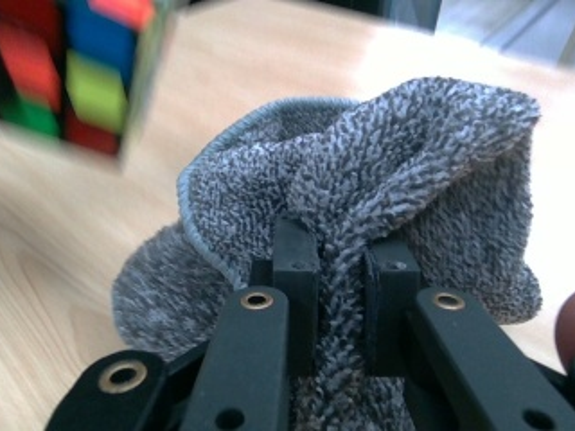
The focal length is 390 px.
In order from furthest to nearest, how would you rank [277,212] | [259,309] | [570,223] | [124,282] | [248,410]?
[570,223] → [124,282] → [277,212] → [259,309] → [248,410]

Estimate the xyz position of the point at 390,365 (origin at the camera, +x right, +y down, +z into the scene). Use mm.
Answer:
(21, 31, 79)

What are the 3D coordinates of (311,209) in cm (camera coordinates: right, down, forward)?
(0.6, -0.2, 10.0)

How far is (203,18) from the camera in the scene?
20.81 inches

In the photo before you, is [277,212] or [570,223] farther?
[570,223]

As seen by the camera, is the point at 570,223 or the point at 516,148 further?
the point at 570,223

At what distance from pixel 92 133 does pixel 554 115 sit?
36.2 cm

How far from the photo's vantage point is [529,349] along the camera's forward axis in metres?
0.184

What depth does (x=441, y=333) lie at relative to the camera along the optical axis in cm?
6.2

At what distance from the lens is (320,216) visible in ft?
0.322

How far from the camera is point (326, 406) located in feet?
0.284

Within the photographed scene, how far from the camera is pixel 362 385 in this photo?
0.087m

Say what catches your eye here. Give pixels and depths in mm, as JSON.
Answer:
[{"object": "crumpled grey cloth", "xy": [367, 189], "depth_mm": 97}, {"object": "cube", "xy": [53, 72], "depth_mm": 115}]

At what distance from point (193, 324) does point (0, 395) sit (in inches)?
4.31

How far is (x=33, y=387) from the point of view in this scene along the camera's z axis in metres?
0.181

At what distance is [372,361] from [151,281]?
10.8cm

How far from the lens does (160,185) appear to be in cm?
28.2

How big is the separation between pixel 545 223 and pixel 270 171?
0.205 m
